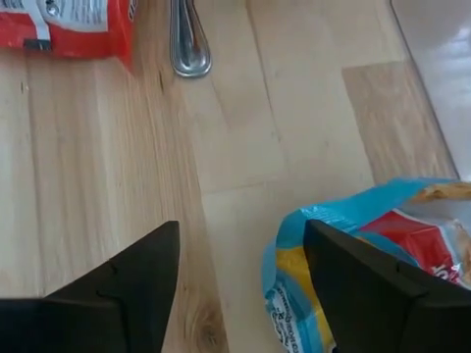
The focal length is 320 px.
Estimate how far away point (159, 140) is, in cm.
15.9
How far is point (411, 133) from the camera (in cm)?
16.9
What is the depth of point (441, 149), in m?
0.168
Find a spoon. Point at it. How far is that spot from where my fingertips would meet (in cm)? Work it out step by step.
Where the fingertips would meet: at (247, 235), depth ≈ 11.0 cm
Spoon: at (186, 39), depth ≈ 17.1 cm
Ahead = object depth - fingertip depth = 17.1 - 11.0 = 6.1 cm
Right of the fingertips ≈ -2.7 cm
Down from the fingertips ≈ -9.5 cm
Straight-line distance = √(ahead² + right² + down²) = √(6.1² + (-2.7)² + (-9.5)²) = 11.6 cm
